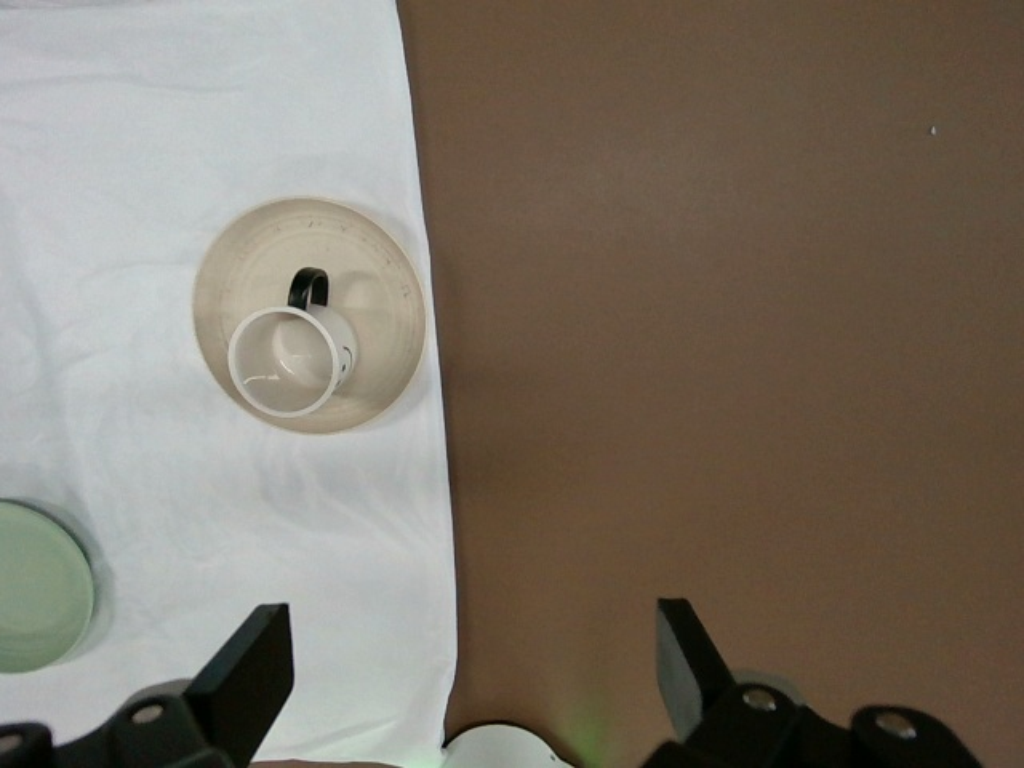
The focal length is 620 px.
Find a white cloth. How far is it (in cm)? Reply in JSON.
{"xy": [157, 119], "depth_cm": 57.4}
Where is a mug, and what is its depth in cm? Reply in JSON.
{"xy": [293, 352], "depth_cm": 60.7}
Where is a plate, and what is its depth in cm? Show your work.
Pixel: (285, 236)
Edges: (309, 197), (309, 432)
Size in pixels = 432 - 197 = 235 px
Actual size ≈ 22.7 cm
Depth = focal length · actual size / size in pixels = 620 · 22.7 / 235 = 59.9 cm
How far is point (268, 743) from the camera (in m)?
0.702
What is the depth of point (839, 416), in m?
0.615
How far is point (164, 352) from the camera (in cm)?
61.8
